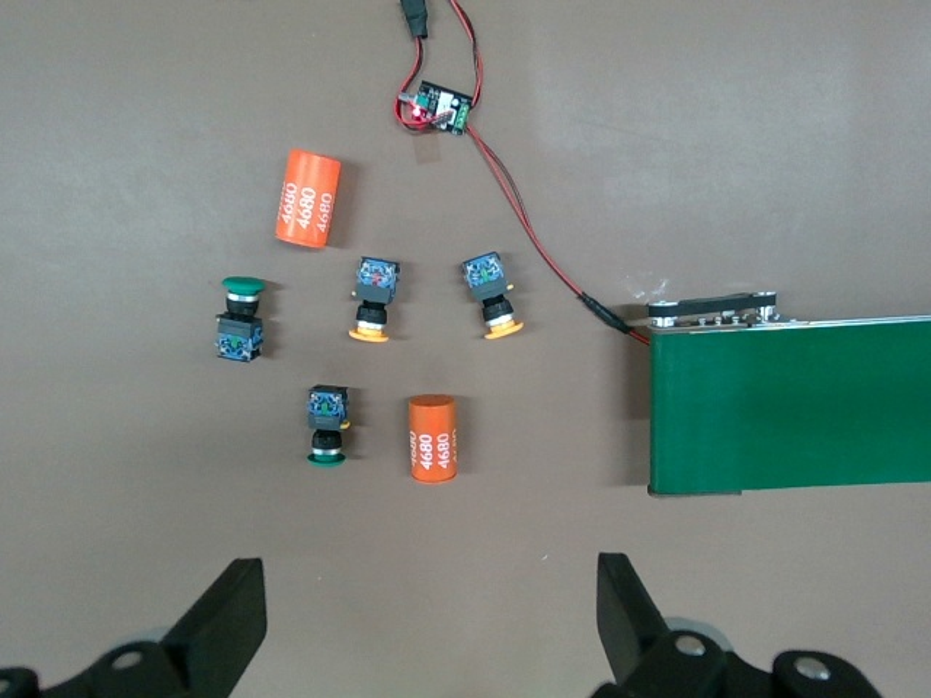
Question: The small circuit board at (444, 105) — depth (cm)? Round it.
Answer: ~51 cm

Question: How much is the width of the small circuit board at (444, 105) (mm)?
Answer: ~33 mm

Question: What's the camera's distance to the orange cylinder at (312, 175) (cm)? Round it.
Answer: ~49 cm

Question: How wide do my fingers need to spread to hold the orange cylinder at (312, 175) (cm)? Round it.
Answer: ~4 cm

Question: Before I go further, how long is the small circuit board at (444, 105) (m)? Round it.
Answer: ~0.05 m

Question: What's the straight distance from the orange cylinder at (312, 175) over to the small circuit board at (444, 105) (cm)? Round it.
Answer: ~13 cm

